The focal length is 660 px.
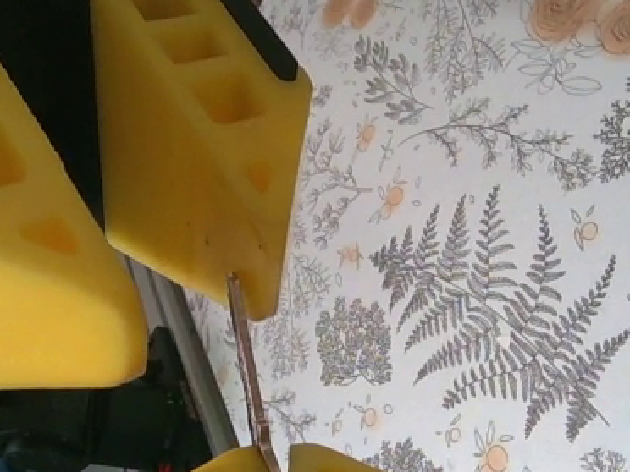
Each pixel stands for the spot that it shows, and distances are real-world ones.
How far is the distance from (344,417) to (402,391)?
44mm

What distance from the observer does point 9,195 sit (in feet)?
0.250

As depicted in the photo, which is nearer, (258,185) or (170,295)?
(258,185)

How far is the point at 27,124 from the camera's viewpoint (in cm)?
8.3

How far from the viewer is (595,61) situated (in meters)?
0.293

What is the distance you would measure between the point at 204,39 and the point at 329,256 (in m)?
0.309

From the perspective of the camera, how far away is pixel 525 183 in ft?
1.002

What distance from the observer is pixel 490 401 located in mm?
287

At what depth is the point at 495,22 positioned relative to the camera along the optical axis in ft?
1.153

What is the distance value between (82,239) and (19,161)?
0.047ft

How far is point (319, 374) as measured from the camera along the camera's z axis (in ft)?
1.272

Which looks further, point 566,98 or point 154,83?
point 566,98

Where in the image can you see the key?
[251, 374]

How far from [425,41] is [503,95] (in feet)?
0.275

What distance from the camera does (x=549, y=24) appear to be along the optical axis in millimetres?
321

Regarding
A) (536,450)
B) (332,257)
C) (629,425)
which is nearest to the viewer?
(629,425)

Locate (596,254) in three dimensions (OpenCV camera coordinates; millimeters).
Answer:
(110, 7, 267)

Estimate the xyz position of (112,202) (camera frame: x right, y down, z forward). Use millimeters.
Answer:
(-42, -7, 133)
